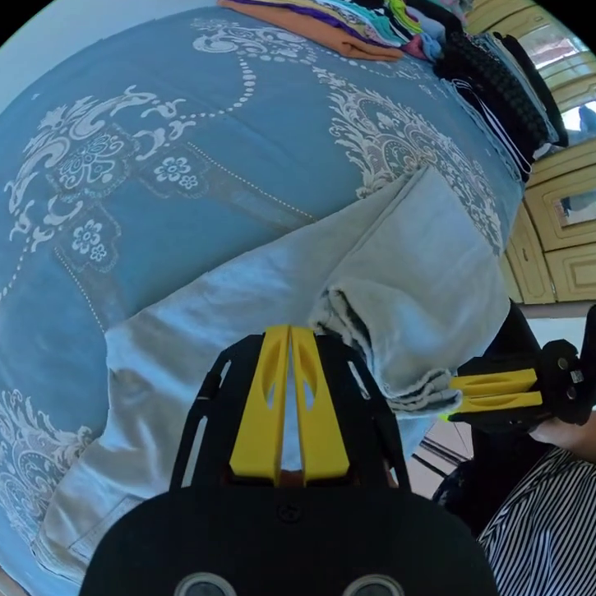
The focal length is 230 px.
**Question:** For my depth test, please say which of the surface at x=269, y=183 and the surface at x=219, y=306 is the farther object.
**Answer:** the surface at x=269, y=183

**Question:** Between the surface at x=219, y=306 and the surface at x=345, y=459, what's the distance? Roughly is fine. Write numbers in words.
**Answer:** twenty-one centimetres

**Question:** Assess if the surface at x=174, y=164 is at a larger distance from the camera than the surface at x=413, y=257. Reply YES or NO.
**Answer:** NO

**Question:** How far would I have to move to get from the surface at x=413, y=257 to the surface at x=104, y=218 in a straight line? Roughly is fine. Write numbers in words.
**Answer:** forty-five centimetres

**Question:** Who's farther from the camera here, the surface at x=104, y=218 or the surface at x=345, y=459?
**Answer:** the surface at x=104, y=218

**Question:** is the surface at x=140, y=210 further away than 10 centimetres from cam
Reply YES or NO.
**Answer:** YES

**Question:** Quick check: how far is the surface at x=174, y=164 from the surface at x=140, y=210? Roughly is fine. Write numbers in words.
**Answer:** eight centimetres

